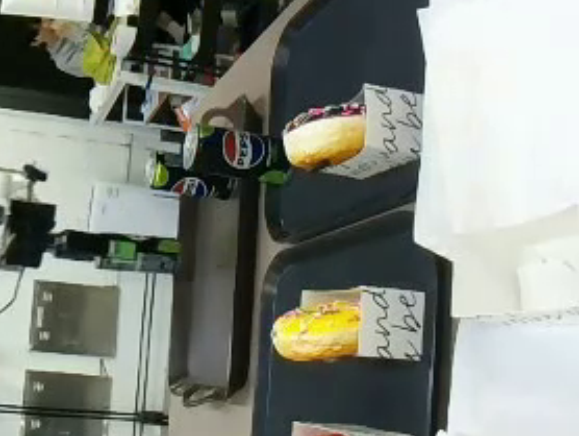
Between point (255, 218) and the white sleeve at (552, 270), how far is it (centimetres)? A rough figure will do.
55

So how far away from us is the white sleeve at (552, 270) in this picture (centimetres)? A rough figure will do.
36

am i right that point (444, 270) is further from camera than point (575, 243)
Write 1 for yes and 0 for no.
1

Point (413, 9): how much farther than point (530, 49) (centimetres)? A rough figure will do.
18

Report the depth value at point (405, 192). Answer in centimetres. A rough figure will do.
59

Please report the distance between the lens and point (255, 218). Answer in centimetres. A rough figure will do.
88

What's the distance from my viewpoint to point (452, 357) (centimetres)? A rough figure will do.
51

